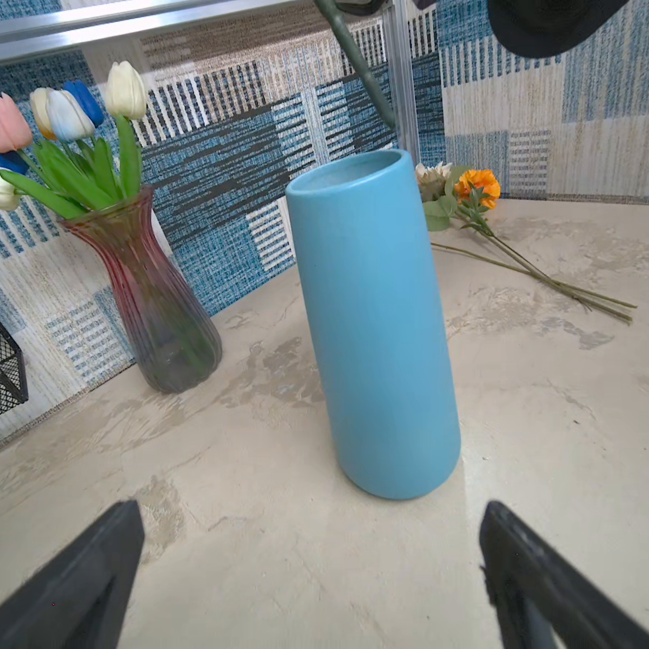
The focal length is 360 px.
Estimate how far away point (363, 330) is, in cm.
20.2
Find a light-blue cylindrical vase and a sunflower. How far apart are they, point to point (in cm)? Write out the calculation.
Light-blue cylindrical vase: pixel (353, 201), depth ≈ 17.4 cm
Sunflower: pixel (480, 179), depth ≈ 63.1 cm
Gap in the image plane ≈ 32.6 cm
Depth gap = 63.1 − 17.4 = 45.7 cm
Straight-line distance = √(gap in the image plane² + depth gap²) = √(32.6² + 45.7²) = 56.1 cm
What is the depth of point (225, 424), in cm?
38.4
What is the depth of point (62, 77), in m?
0.45
